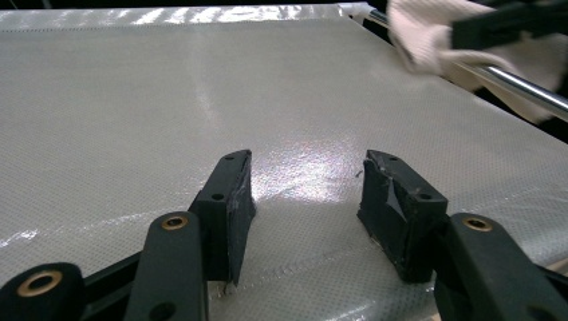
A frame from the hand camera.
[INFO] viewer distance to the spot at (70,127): 190 millimetres.
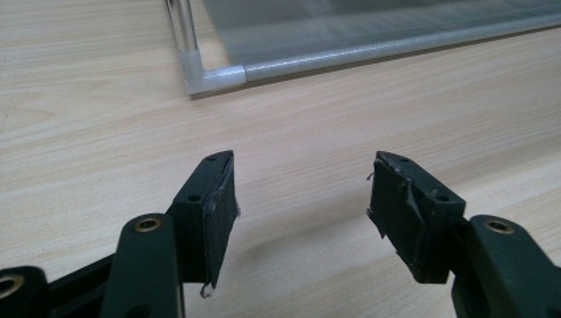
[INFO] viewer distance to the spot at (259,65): 182 millimetres.
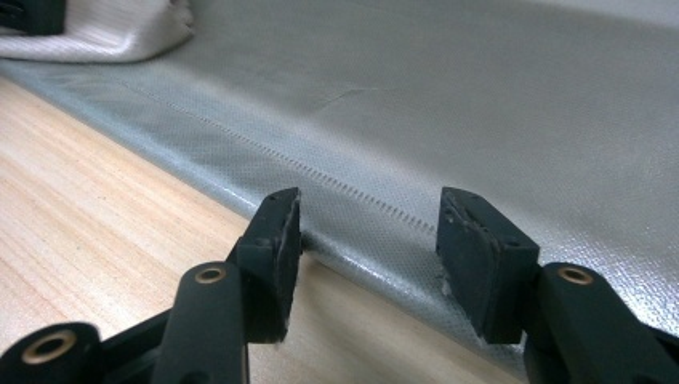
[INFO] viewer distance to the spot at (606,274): 89 millimetres.
